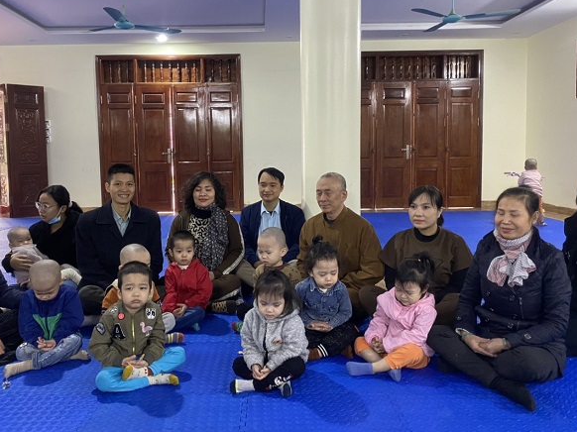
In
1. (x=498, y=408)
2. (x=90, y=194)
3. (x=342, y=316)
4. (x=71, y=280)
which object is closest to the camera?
(x=498, y=408)

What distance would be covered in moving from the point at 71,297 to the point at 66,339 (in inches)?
9.2

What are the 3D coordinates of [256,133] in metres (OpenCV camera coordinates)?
(-0.67, -1.72, 9.90)

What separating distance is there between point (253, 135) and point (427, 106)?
3.63 metres

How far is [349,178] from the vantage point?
12.9ft

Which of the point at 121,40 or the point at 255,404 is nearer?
the point at 255,404

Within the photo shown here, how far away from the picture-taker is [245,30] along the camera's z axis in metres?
8.92

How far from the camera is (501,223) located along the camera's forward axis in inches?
100

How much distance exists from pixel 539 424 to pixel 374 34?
852 cm

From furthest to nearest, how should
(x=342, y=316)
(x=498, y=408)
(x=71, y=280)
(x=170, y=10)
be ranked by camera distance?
(x=170, y=10) → (x=71, y=280) → (x=342, y=316) → (x=498, y=408)

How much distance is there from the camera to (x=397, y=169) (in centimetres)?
1006

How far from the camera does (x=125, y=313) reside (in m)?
2.52

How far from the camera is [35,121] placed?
929 cm

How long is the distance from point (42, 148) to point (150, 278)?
8.20m

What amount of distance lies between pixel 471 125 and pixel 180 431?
949 cm

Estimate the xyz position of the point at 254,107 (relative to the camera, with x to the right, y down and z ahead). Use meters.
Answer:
(-0.71, -2.25, 9.86)

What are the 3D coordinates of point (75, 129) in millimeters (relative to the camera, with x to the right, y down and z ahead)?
(-4354, -1777, 9620)

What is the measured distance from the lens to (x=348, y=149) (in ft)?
12.7

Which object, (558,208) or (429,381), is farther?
(558,208)

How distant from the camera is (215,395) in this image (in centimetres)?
237

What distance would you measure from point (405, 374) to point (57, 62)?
31.3ft

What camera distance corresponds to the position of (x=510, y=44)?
32.6 ft
